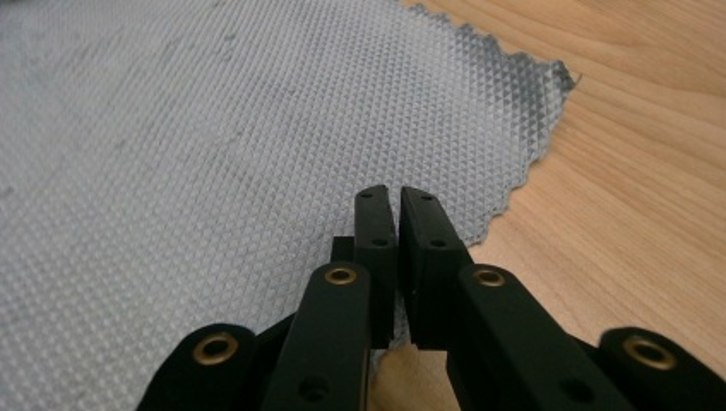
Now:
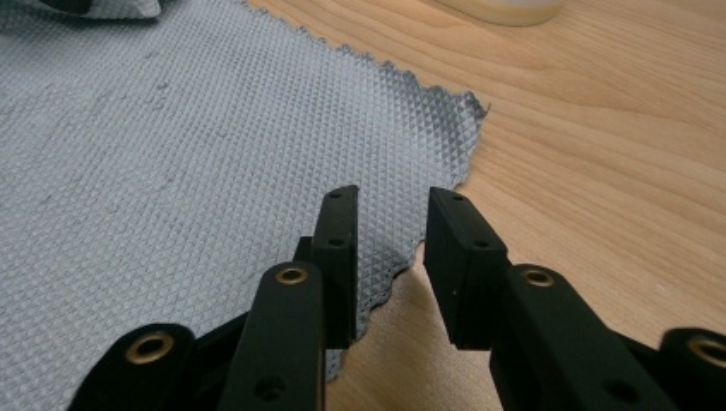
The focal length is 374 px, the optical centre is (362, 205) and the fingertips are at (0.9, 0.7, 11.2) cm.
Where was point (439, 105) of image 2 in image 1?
[522, 74]
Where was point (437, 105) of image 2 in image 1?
[519, 74]
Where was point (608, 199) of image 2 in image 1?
[699, 194]
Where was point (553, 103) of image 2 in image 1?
[644, 85]
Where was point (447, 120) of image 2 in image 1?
[529, 91]
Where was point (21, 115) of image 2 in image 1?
[94, 58]
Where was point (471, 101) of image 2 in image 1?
[559, 71]
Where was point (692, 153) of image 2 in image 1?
out of view
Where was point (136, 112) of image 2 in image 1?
[204, 62]
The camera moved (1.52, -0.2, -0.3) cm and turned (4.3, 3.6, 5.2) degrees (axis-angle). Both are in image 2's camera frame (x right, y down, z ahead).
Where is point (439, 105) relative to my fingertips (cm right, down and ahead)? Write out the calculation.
Match in image 1: (522, 74)
Lens distortion: small
Without the rotation = (522, 74) rotated by (-4.3, -3.6, -5.2) degrees = (481, 95)
Parallax in x = 481 - 439 = 42 px
Pixels from centre = 481 - 362 = 119 px
Depth = (focal length · move right - pixels from centre · move ahead) / parallax = (374 · 1.52 - 119 · (-0.3)) / 42 = (568.48 - (-35.7)) / 42 = 604.18 / 42 = 14.4 cm
Right of the camera = (x - centre x) · depth / focal length = (439 - 362) · 14.4 / 374 = 3.0 cm
Down from the camera = (y - centre y) · depth / focal length = (105 - 205) · 14.4 / 374 = -3.9 cm
Offset = (right, down, depth) - fingertips = (3.0, -3.9, 14.4) - (0.9, 0.7, 11.2) = (2.1, -4.6, 3.2) cm
Is that point where the fingertips would close? no
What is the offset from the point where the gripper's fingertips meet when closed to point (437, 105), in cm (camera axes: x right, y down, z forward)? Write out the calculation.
Match in image 1: (519, 74)
Lens distortion: small
Without the rotation = (519, 74) rotated by (-4.3, -3.6, -5.2) degrees = (478, 95)
Parallax in x = 478 - 437 = 41 px
Pixels from centre = 478 - 362 = 116 px
Depth = (focal length · move right - pixels from centre · move ahead) / parallax = (374 · 1.52 - 116 · (-0.3)) / 41 = (568.48 - (-34.8)) / 41 = 603.28 / 41 = 14.7 cm
Right of the camera = (x - centre x) · depth / focal length = (437 - 362) · 14.7 / 374 = 2.9 cm
Down from the camera = (y - centre y) · depth / focal length = (105 - 205) · 14.7 / 374 = -3.9 cm
Offset = (right, down, depth) - fingertips = (2.9, -3.9, 14.7) - (0.9, 0.7, 11.2) = (2.0, -4.6, 3.5) cm
Is that point where the fingertips would close? no
